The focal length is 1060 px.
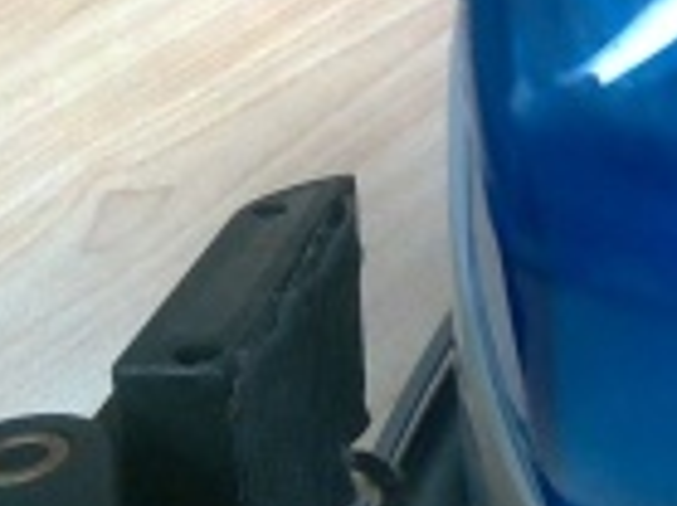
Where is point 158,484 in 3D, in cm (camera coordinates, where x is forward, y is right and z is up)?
(7.8, -1.2, -1.6)

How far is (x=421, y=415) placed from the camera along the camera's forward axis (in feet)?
0.688

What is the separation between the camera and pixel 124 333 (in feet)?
0.743

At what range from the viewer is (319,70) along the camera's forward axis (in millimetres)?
240

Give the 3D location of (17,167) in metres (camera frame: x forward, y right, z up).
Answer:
(0.241, -0.066, 0.018)

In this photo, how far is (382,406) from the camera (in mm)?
215

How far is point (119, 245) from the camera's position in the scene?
0.233 metres

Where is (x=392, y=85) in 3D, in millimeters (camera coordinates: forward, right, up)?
(237, 13, 37)

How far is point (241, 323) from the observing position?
8.2 cm

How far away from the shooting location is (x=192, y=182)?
235mm

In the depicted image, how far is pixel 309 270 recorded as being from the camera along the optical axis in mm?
92

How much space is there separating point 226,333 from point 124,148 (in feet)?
0.544

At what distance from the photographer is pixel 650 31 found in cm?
7.6
